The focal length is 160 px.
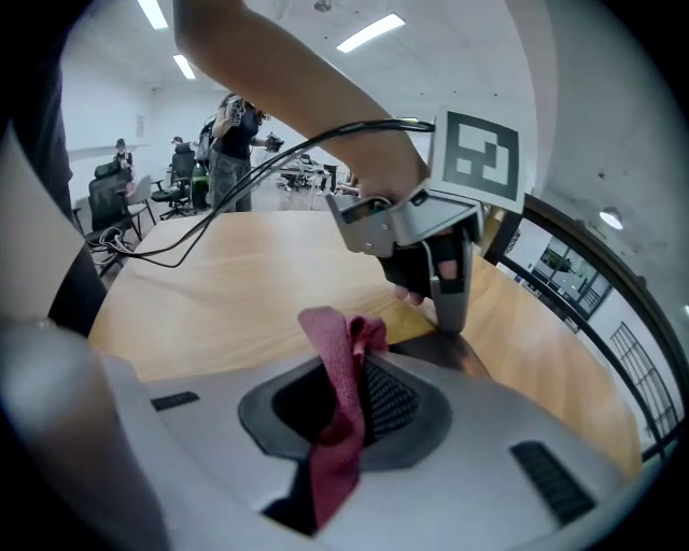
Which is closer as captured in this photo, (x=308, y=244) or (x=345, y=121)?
(x=345, y=121)

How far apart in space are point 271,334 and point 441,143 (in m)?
0.187

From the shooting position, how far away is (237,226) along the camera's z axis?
0.261 m

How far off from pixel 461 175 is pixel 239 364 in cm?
19.6

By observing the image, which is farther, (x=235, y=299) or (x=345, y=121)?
(x=235, y=299)

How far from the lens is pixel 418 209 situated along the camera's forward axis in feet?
0.332

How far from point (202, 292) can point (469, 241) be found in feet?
0.814

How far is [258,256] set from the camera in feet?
0.660

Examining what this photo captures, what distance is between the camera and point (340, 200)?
15.2 centimetres

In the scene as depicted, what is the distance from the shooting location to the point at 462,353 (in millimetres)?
134

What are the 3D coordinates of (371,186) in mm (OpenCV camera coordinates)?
(22, -78, 139)

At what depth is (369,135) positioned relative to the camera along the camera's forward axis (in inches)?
4.23

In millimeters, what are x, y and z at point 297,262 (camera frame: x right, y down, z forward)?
(-67, -12, 209)

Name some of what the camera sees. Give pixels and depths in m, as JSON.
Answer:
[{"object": "pink cloth", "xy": [341, 361], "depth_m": 0.083}]

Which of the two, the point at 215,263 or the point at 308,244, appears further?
the point at 308,244

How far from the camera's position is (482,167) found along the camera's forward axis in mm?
74

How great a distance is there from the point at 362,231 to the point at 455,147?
3.88 inches

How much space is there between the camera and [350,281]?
198mm
